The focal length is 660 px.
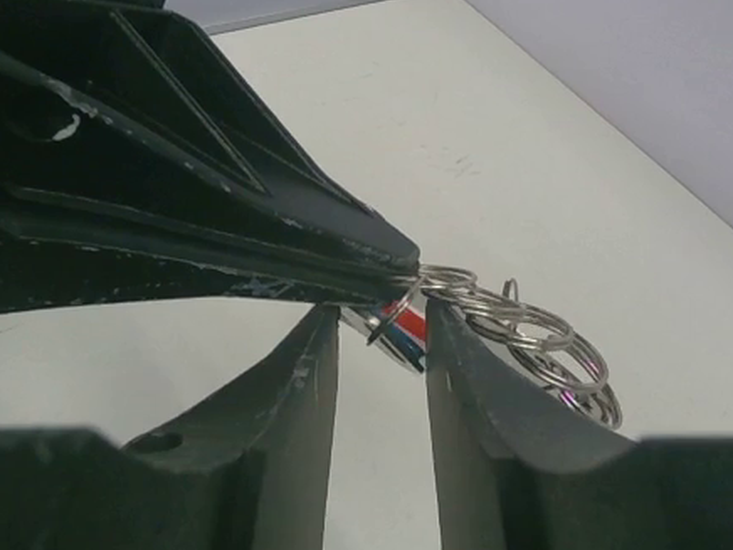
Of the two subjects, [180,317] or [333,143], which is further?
[333,143]

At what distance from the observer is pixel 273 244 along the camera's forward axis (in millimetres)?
125

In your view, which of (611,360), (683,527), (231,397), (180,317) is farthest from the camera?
(611,360)

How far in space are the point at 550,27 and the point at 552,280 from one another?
0.35 m

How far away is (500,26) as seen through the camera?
81.8cm

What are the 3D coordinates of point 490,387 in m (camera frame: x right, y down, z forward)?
(0.018, 0.016, 0.095)

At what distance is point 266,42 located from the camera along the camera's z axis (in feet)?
2.28

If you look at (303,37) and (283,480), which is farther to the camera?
(303,37)

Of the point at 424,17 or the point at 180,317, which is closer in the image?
the point at 180,317

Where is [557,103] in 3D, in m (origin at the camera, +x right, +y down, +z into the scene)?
(0.223, -0.201, 0.750)

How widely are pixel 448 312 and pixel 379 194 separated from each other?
1.526 ft

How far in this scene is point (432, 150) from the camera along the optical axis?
65.0 cm

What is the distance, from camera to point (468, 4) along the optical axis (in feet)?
2.77

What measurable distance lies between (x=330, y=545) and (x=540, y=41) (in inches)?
24.79

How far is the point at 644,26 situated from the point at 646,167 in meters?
0.15

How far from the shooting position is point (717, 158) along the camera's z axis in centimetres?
66.5

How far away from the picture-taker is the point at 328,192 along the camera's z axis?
145 mm

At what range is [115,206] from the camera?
0.11m

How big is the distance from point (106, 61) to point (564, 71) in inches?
28.77

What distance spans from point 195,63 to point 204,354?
1.105ft

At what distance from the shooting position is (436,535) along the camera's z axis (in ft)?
1.38

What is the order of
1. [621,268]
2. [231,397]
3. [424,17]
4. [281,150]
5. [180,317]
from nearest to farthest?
[231,397], [281,150], [180,317], [621,268], [424,17]

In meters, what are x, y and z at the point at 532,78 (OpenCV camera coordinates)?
(0.199, -0.237, 0.771)
